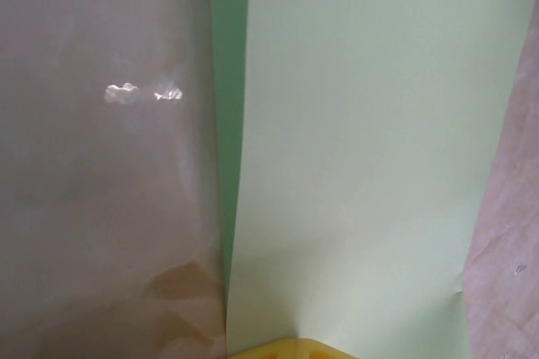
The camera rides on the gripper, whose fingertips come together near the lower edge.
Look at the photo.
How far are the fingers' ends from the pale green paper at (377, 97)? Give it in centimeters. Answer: Distance from the claw tips to the pale green paper is estimated at 6.6 centimeters.
